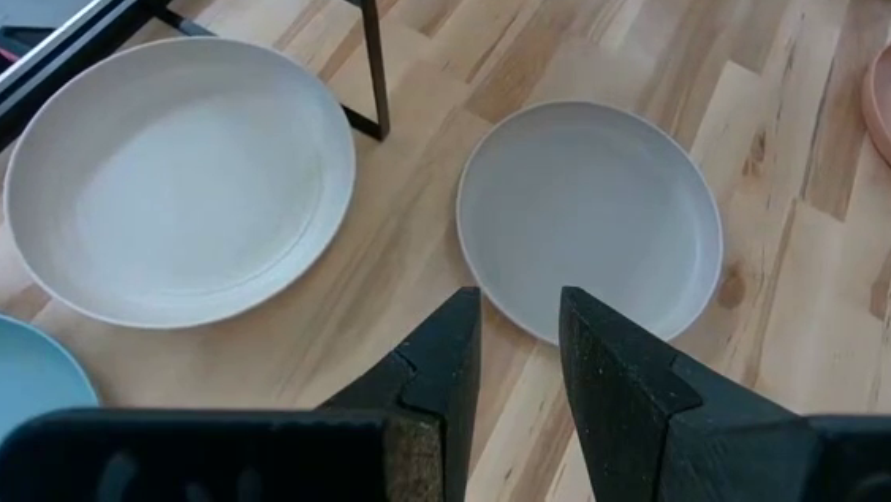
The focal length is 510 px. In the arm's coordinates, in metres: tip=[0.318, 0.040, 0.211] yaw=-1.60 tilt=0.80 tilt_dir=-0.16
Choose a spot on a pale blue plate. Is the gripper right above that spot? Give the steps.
Pale blue plate: pixel (27, 376)
Where the gripper would land: (450, 409)
Offset right in the image ≈ -0.232 m
Offset up in the image ≈ 0.013 m
Image right, in the arm's axes = (cos(yaw), sin(yaw)) = (cos(-1.60), sin(-1.60)) = (-0.029, -1.000)
Image up, in the arm's axes = (-sin(yaw), cos(yaw)) = (1.000, -0.029)
Move = offset right × image right + offset up × image up = -0.232 × (-0.029, -1.000) + 0.013 × (1.000, -0.029) = (0.020, 0.232) m
New position = tip + move = (0.318, 0.040) + (0.020, 0.232) = (0.338, 0.272) m
Length of the move = √(0.020² + 0.232²) = 0.233 m
Lined up (within 0.02 m)? 0.233 ≥ 0.02, so no
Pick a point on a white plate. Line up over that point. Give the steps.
White plate: pixel (179, 179)
Where the gripper would land: (450, 409)
Offset right in the image ≈ -0.185 m
Offset up in the image ≈ 0.142 m
Image right, in the arm's axes = (cos(yaw), sin(yaw)) = (cos(-1.60), sin(-1.60)) = (-0.029, -1.000)
Image up, in the arm's axes = (-sin(yaw), cos(yaw)) = (1.000, -0.029)
Move = offset right × image right + offset up × image up = -0.185 × (-0.029, -1.000) + 0.142 × (1.000, -0.029) = (0.147, 0.181) m
New position = tip + move = (0.318, 0.040) + (0.147, 0.181) = (0.465, 0.221) m
Length of the move = √(0.147² + 0.181²) = 0.233 m
Lined up already (within 0.02 m)? 0.233 ≥ 0.02, so no
